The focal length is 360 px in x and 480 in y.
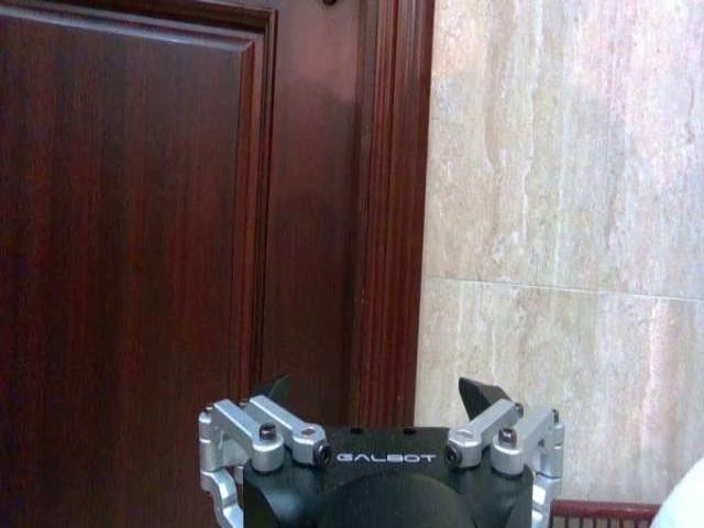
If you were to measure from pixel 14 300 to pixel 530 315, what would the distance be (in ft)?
2.20

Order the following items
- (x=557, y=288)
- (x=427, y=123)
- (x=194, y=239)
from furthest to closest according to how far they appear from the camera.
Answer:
(x=194, y=239), (x=557, y=288), (x=427, y=123)

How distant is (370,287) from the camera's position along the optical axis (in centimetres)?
41.5

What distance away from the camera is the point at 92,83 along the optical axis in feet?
1.56

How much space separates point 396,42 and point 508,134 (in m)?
0.16

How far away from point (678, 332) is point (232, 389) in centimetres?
60.1

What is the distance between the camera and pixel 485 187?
0.43 m

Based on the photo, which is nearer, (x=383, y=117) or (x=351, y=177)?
(x=383, y=117)

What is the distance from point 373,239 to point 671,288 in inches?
15.56

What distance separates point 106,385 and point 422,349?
1.420ft

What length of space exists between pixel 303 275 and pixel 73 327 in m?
0.32

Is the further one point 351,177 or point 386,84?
point 351,177

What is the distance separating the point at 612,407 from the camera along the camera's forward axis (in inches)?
18.05

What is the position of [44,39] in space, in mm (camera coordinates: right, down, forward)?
(-411, -223, 468)

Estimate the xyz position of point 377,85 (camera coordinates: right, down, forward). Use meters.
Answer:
(0.023, -0.158, 0.415)

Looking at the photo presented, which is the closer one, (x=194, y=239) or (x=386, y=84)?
(x=386, y=84)

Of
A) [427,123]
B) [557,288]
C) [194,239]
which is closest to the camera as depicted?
[427,123]

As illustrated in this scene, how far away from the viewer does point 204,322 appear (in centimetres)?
50.1

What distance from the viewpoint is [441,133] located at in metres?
0.43

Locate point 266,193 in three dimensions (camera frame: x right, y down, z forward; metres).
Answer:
(-0.129, -0.078, 0.504)

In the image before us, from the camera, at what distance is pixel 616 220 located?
17.90 inches

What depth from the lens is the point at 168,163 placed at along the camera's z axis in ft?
1.61

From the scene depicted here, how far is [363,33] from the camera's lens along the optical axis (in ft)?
1.56
